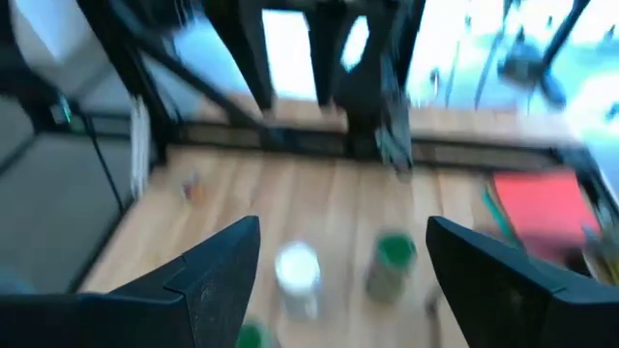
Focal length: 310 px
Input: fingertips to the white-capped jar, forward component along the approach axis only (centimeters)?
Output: approximately 17.5cm
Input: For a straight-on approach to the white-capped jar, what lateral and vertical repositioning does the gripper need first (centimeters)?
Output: left: 3.0cm, down: 14.8cm
